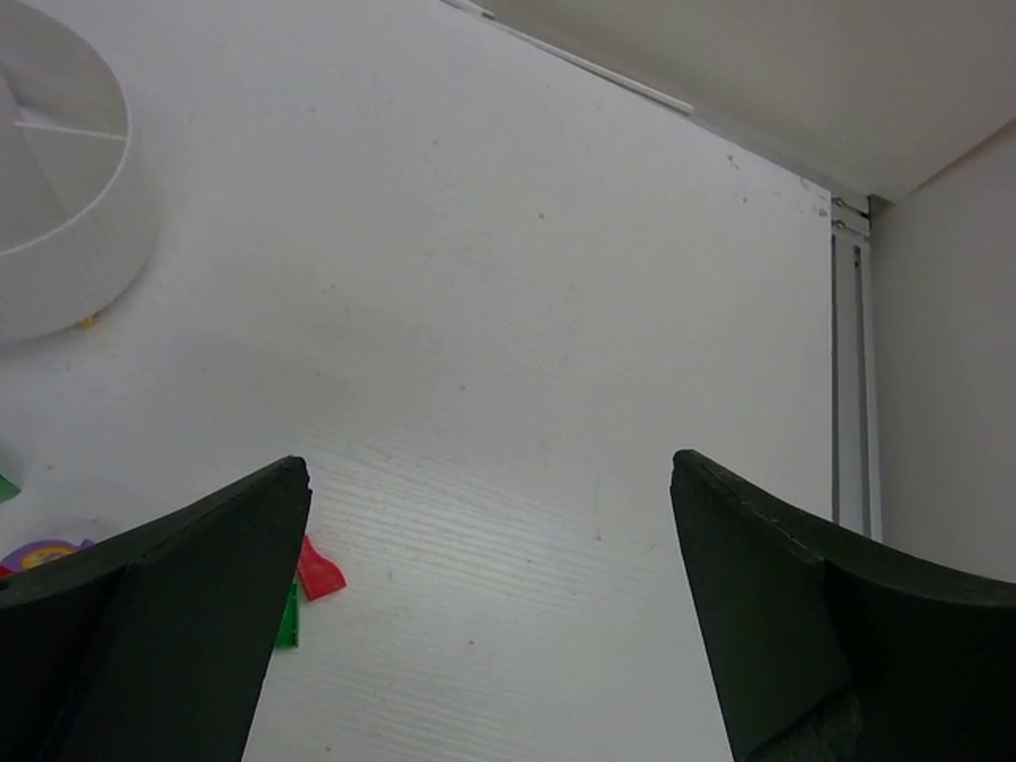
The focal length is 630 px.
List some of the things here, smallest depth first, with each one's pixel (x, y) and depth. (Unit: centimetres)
1. white round container: [76, 218], 25.4 cm
2. red block: [319, 577], 31.2 cm

